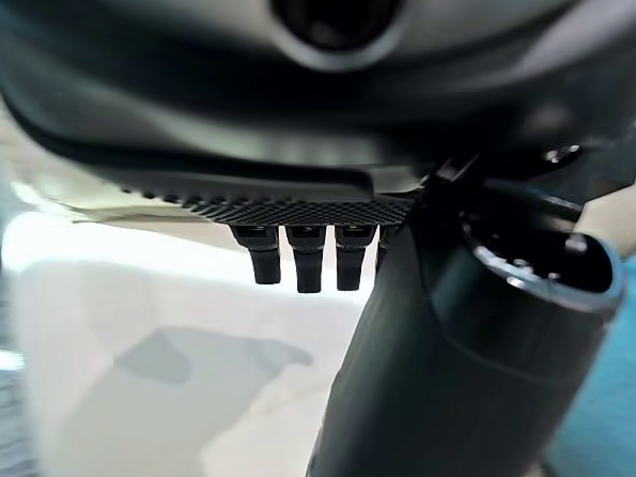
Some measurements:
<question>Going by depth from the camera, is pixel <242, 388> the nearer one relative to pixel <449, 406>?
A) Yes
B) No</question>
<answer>B</answer>
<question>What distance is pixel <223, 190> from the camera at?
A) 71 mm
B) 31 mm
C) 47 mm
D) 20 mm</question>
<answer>A</answer>
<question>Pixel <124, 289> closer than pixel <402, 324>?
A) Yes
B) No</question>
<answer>B</answer>
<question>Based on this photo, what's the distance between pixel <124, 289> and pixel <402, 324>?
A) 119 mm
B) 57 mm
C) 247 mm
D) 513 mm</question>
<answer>C</answer>
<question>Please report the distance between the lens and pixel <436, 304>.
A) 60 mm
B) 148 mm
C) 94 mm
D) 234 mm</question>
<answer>A</answer>
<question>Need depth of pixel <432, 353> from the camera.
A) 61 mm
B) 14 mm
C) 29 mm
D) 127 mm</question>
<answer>A</answer>
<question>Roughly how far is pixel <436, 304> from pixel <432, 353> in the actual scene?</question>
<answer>10 mm</answer>
